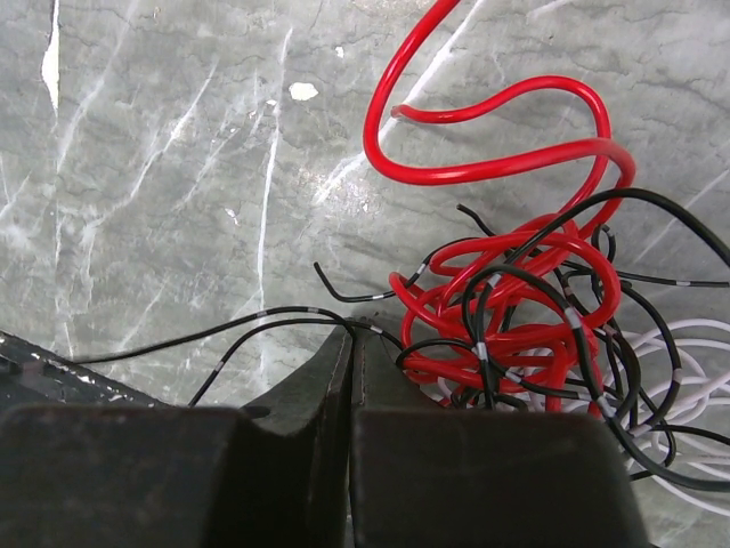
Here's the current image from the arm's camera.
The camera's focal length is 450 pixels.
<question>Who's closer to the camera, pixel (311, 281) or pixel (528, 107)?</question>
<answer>Pixel (528, 107), it seems.</answer>
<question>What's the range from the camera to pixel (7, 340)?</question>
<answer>Looks like 193 mm.</answer>
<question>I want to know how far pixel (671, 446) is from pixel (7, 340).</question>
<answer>257 mm</answer>
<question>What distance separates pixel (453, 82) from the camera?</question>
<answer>Somewhere near 120 mm.</answer>
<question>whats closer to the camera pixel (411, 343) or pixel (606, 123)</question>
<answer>Pixel (606, 123) is nearer the lens.</answer>
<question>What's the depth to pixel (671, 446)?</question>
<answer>Close to 133 mm.</answer>
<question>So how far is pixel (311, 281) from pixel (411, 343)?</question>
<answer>They're about 39 mm apart.</answer>
